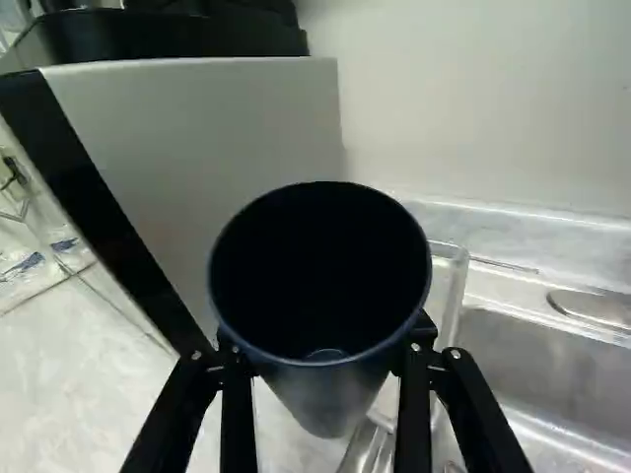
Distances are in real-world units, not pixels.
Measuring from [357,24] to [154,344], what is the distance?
22.97 inches

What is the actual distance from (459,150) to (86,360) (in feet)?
2.18

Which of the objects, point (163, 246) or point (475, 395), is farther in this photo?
point (163, 246)

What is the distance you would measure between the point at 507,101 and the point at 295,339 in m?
0.41

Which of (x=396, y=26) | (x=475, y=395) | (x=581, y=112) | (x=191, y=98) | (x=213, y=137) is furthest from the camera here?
(x=396, y=26)

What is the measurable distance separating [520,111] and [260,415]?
0.51 metres

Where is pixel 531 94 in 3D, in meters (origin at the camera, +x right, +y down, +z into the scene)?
(0.279, -0.203, 0.302)

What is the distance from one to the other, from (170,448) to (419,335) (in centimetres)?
11.5

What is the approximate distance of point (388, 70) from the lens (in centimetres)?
36.9

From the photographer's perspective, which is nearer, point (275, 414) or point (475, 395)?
point (475, 395)

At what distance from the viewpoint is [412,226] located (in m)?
0.10

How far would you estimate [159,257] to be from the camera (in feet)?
0.64

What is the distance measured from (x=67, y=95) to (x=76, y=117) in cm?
1.2

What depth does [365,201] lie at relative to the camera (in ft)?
0.38

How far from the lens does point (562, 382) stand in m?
0.32

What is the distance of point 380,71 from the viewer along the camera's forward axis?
1.232 ft

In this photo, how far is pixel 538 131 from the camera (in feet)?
1.04

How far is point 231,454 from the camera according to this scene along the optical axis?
3.10 inches

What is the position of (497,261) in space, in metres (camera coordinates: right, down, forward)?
(0.304, 0.028, 0.404)

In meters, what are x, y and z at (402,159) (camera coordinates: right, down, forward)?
(0.147, -0.161, 0.432)

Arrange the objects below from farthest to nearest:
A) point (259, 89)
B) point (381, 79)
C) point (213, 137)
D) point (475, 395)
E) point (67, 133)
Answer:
point (381, 79) > point (259, 89) > point (213, 137) > point (67, 133) > point (475, 395)

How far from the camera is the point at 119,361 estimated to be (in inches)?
13.04

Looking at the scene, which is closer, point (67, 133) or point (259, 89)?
point (67, 133)
